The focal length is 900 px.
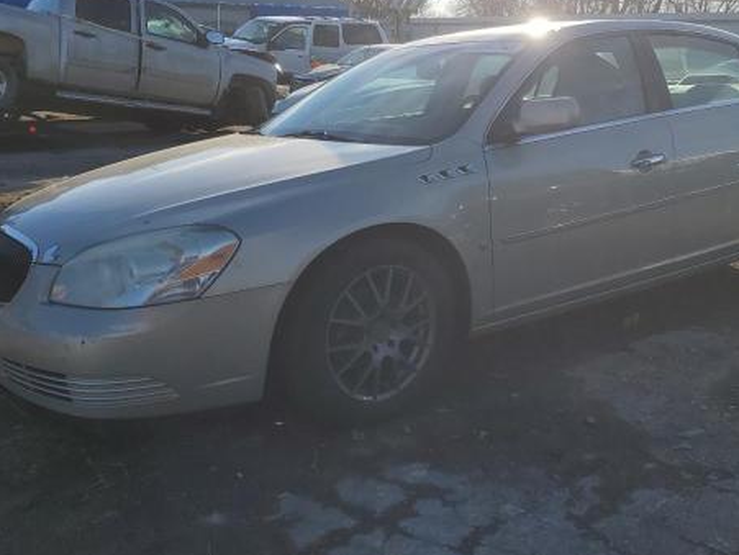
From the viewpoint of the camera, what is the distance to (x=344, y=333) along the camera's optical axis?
11.0 feet

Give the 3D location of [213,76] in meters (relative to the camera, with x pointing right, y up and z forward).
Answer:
(-2.18, 2.83, 12.69)

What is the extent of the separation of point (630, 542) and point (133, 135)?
1216 centimetres

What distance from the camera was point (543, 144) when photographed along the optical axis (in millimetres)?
3813

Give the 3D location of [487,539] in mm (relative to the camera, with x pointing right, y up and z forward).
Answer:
(356, -788, 2742)

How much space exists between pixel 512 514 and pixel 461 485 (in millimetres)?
247

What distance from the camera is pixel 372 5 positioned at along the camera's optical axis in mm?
62444

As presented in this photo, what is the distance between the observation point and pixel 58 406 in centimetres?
312

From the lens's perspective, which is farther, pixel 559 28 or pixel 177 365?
pixel 559 28

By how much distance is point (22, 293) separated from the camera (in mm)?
3181

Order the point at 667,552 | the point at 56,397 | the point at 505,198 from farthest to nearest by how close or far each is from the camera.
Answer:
the point at 505,198, the point at 56,397, the point at 667,552

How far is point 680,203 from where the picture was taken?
4.29 m

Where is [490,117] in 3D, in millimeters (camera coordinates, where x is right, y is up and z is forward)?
(509, 674, 3752)

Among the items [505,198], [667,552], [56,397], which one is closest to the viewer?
[667,552]

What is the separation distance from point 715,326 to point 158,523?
3.03m

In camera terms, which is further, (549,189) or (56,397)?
(549,189)

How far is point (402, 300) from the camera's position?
11.4 ft

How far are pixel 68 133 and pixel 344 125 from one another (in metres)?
10.1

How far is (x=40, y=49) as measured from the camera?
10.8m

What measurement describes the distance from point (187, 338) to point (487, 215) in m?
1.30

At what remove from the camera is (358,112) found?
424 cm

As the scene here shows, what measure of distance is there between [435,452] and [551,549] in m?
0.71

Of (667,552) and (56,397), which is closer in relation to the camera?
(667,552)
